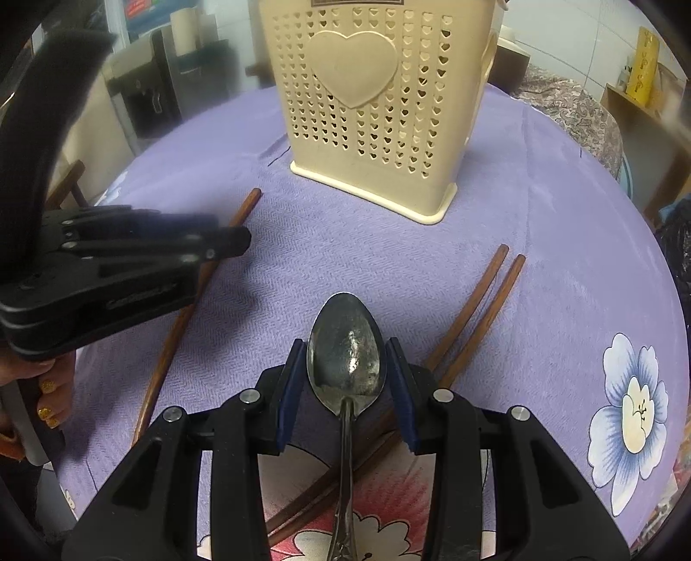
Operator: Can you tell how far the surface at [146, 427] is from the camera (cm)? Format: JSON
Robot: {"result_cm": 10.0}
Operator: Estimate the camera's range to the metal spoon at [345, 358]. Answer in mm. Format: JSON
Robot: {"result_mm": 110}
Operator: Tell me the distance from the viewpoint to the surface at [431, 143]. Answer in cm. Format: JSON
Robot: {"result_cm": 12.8}
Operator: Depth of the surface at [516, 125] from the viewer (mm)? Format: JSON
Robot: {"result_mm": 275}
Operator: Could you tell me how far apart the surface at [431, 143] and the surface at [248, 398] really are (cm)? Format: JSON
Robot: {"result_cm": 14.8}
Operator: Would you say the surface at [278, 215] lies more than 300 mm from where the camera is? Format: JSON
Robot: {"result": false}
